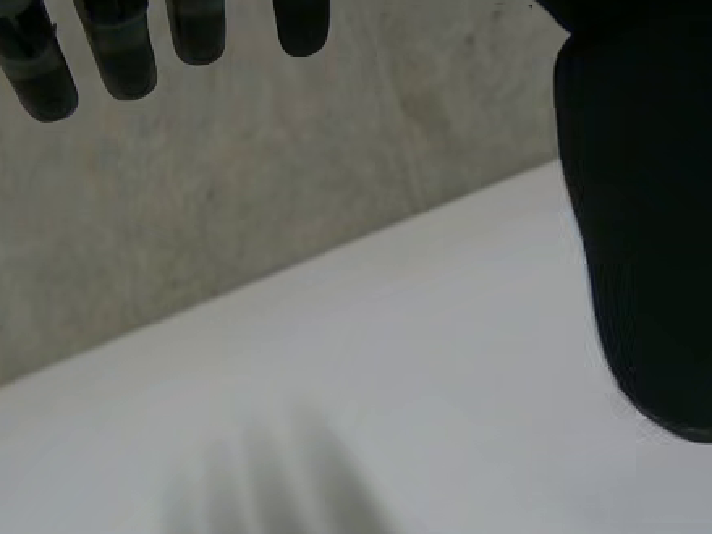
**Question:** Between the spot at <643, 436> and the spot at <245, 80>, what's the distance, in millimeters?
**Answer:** 499mm

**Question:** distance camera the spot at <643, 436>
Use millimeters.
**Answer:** 248mm

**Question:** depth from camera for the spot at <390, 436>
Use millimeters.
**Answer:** 304mm

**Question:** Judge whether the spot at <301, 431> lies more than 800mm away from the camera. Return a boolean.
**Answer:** false

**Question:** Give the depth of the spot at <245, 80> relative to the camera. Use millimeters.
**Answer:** 621mm

